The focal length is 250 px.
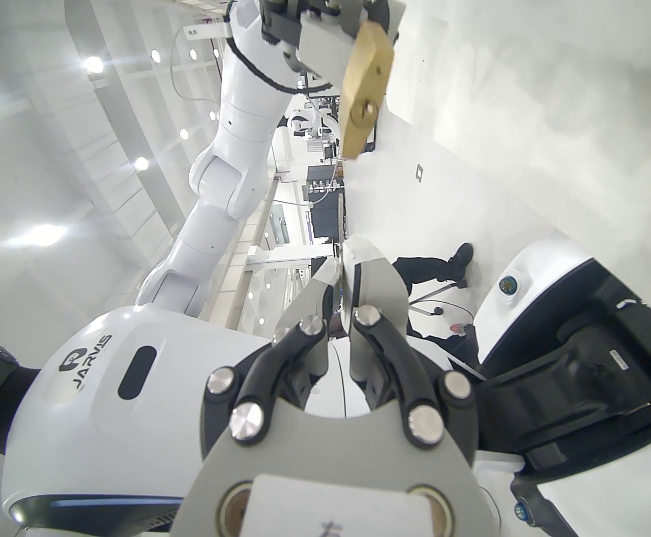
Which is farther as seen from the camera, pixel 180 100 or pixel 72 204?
pixel 180 100

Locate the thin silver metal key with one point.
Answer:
(342,265)

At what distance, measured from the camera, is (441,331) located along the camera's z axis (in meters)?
1.614

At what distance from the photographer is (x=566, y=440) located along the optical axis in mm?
433

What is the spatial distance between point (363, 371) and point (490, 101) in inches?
10.24

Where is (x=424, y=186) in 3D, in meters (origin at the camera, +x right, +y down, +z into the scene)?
(0.833, -0.600, 2.137)

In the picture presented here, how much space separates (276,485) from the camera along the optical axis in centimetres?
4.5

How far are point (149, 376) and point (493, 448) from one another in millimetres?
701

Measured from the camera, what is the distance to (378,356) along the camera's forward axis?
80 mm

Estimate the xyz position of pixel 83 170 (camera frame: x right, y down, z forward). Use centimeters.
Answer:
(-295.2, -99.7, 262.9)

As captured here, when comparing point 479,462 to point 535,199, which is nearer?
point 535,199

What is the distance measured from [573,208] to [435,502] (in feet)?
0.646

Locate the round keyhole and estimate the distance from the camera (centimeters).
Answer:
[366, 109], 10.6 centimeters

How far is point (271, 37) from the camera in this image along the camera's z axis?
13.1cm

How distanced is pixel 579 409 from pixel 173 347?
74.1cm

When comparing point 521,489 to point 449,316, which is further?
point 449,316

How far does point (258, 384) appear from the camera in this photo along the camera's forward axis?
6.6cm

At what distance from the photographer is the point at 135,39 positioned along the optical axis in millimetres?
3180

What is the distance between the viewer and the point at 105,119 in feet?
9.423
